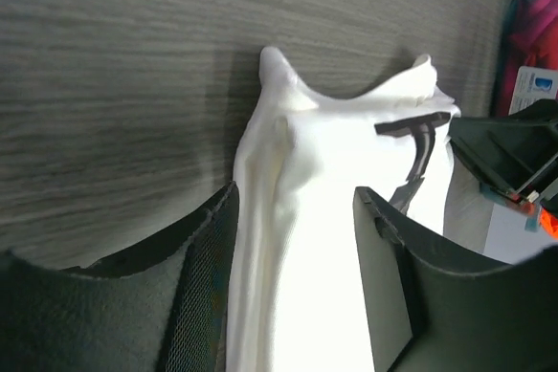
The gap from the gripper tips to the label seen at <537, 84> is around seventeen inches.
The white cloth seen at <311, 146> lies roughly one inch from the fingertips.
